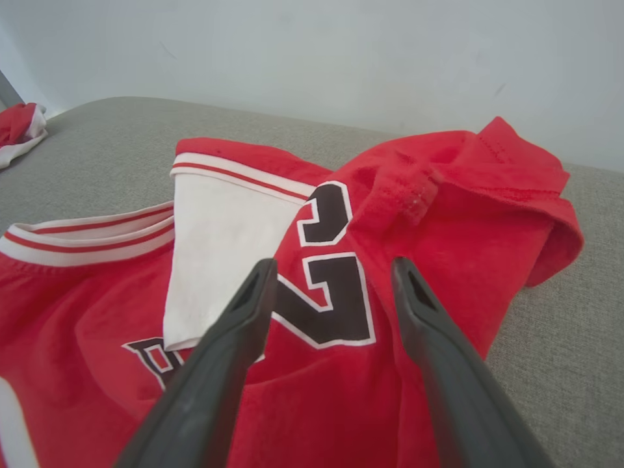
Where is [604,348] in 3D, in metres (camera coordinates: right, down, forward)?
(0.132, 0.052, 0.130)

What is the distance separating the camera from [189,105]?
346 mm

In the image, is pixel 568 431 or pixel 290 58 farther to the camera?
pixel 290 58

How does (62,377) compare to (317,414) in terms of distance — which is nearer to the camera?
(317,414)

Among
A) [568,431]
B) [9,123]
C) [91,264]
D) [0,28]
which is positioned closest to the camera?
[568,431]

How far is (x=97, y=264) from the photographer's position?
0.608 ft

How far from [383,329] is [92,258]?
0.521 ft

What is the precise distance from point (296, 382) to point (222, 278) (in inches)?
2.75

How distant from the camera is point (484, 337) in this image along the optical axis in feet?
0.389

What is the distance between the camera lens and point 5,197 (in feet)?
0.848

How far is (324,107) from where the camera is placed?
0.491m

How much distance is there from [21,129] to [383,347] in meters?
0.419

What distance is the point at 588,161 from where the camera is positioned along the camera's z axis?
35.0 centimetres

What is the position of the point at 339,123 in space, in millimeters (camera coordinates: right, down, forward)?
(44, -172, 496)

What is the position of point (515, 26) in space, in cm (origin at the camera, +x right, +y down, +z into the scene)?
(21.0, -21.5, 30.5)

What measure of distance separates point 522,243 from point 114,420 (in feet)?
0.598

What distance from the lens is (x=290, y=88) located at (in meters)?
0.498

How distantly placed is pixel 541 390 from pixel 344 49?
1.399 feet

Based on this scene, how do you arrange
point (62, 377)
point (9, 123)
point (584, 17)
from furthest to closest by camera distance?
point (9, 123) > point (584, 17) > point (62, 377)

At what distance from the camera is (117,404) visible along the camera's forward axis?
135 millimetres

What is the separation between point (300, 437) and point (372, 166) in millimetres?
125

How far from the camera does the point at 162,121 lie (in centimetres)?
31.9

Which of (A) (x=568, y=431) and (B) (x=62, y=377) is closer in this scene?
(A) (x=568, y=431)
